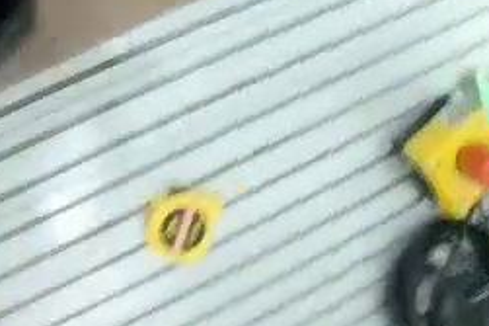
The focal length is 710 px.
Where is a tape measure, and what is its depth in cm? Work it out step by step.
Location: (182, 219)
Edges: (147, 227), (217, 227)
Size in the image = 217 − 147 = 70 px
True size ≈ 5.8 cm
Distance = focal length × true size / size in the image = 710 × 5.8 / 70 = 58.8 cm
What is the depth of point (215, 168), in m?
0.592
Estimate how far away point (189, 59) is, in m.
0.556
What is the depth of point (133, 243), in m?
0.588
